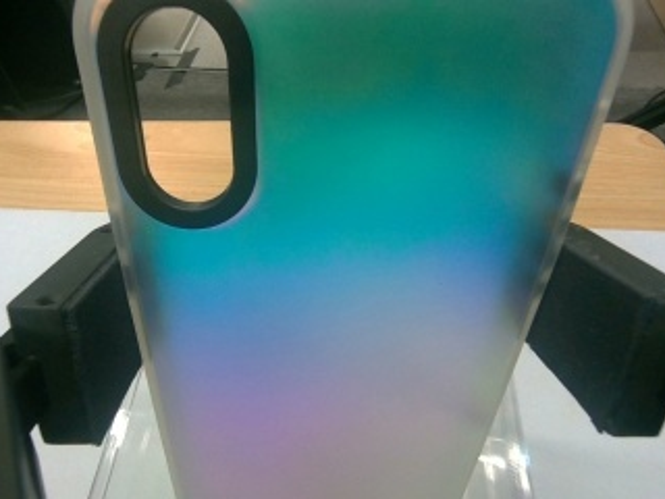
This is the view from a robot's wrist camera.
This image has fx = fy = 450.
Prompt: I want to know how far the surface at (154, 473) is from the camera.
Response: 17.0 centimetres

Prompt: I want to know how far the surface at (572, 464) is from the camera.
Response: 16.8 centimetres

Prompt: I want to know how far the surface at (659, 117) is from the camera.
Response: 120.0 centimetres

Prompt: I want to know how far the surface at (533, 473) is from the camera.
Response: 16.7 centimetres

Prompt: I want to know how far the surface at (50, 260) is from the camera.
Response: 22.9 centimetres

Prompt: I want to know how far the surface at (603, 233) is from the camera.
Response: 23.2 centimetres

